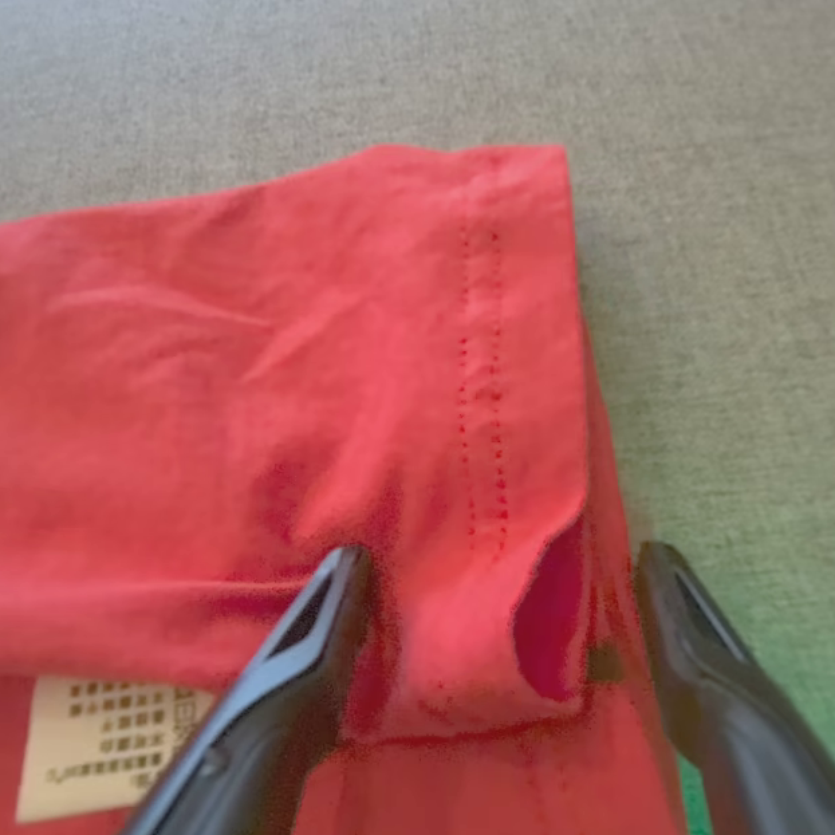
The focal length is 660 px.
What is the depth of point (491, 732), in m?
0.098
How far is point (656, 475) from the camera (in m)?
0.113
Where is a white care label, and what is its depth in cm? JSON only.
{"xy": [107, 747], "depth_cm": 10.1}
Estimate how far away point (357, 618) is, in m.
0.094
